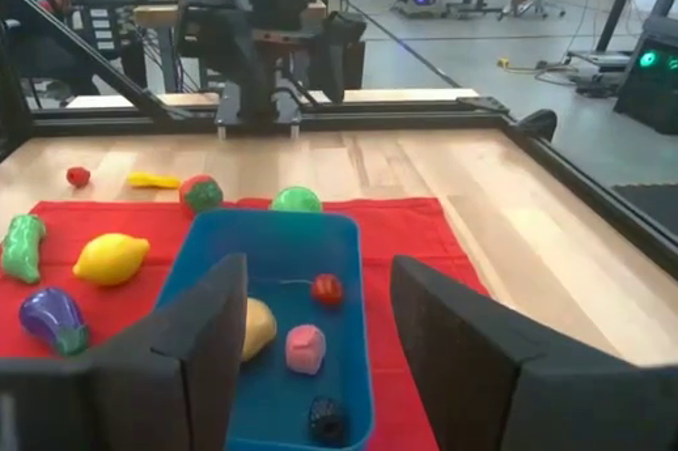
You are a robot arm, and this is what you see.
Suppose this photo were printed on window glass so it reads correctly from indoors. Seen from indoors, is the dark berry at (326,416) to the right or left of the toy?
right
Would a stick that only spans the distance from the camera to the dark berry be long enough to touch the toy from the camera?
no
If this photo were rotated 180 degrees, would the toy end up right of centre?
yes
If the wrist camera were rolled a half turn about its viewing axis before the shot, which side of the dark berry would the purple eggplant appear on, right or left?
right
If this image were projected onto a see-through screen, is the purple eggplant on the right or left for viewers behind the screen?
right
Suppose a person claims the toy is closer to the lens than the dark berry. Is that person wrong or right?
wrong
